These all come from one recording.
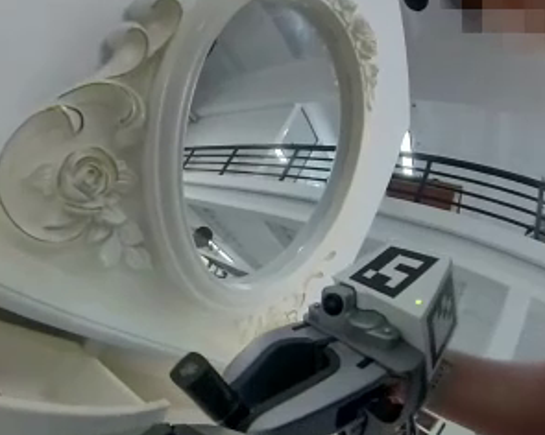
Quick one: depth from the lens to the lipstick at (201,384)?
Approx. 12.2 cm

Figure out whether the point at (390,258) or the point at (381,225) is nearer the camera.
The point at (390,258)

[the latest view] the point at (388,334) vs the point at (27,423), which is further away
The point at (388,334)

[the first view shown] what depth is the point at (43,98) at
Approx. 22.8 cm

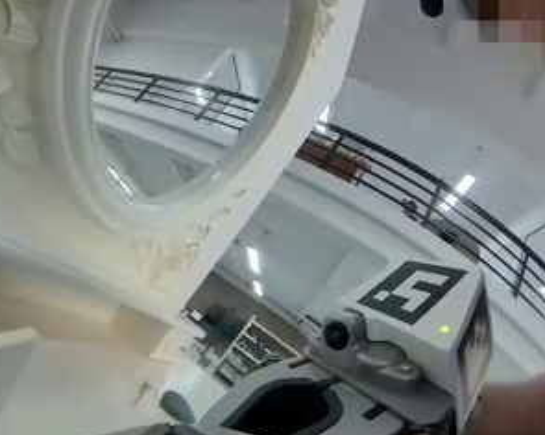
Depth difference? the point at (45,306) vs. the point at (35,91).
Approx. 8.1 cm

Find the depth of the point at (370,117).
Approx. 428.6 cm

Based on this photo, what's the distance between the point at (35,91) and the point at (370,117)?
Approx. 460.7 cm

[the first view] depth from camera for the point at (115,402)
Approx. 12.8 cm

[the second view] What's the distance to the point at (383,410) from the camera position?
Approx. 12.5 cm

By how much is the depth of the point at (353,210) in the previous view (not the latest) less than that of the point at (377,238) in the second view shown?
222.1 cm

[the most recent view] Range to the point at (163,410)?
Approx. 25.4 cm

